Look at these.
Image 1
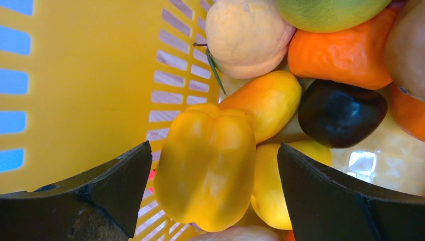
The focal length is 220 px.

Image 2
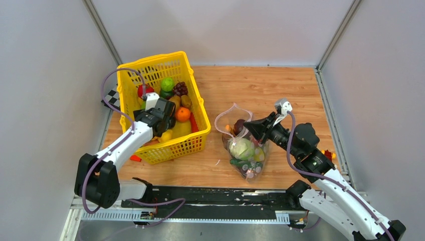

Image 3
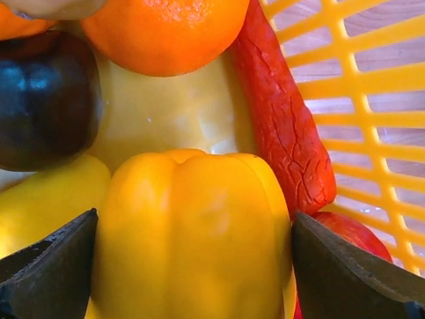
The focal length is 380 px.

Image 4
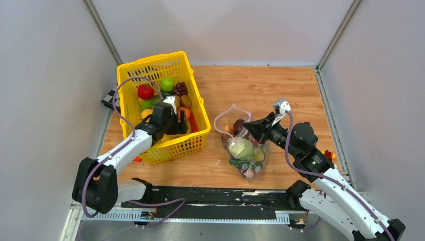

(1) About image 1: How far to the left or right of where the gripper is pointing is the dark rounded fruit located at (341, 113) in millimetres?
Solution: 95 right
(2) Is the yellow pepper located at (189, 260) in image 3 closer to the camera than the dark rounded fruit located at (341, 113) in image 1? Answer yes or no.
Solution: Yes
